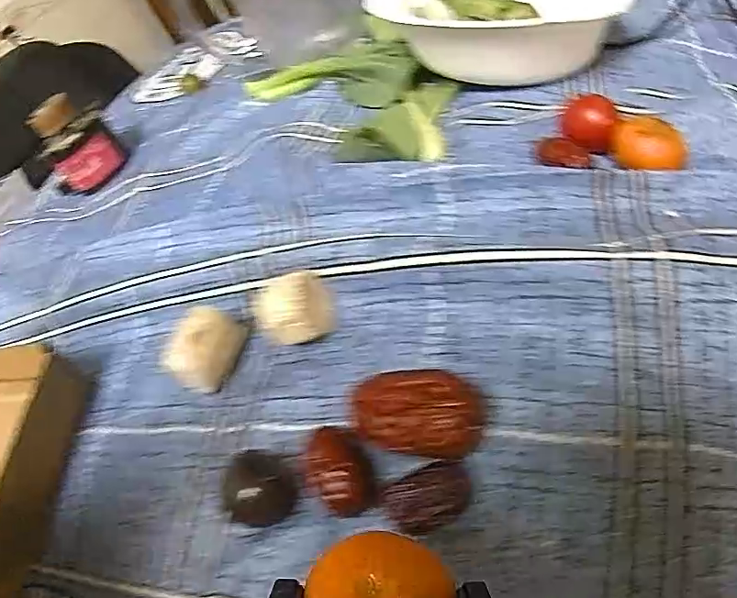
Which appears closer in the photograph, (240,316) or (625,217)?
(625,217)

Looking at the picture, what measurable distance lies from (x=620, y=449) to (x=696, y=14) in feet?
1.18

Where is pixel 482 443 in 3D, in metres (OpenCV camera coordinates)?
(0.036, 0.045, 0.173)

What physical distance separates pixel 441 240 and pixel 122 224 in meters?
0.25

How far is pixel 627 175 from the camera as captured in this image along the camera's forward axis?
0.22m

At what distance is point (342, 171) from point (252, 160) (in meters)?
0.09

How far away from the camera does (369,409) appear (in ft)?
0.57

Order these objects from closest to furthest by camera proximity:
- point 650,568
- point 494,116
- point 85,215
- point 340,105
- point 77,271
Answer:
point 650,568 < point 494,116 < point 77,271 < point 340,105 < point 85,215

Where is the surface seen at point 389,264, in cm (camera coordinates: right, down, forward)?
(0.8, -1.3, 21.9)

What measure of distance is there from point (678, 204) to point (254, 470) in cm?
20.1

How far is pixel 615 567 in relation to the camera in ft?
0.44

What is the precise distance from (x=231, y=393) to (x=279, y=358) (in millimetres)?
25

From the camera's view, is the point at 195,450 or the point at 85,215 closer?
the point at 195,450

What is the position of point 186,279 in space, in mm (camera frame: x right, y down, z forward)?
(-88, -13, 269)

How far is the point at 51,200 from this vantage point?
453 millimetres

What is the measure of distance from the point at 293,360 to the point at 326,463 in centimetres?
6.4

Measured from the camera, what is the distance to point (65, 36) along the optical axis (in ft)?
3.95

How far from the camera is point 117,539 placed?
0.20 metres

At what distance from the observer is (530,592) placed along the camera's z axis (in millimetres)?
137

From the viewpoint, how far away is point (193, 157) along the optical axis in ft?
1.28

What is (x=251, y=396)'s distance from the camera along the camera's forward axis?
22.1 centimetres

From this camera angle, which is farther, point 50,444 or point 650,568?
point 50,444

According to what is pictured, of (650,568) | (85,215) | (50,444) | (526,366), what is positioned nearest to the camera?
(650,568)
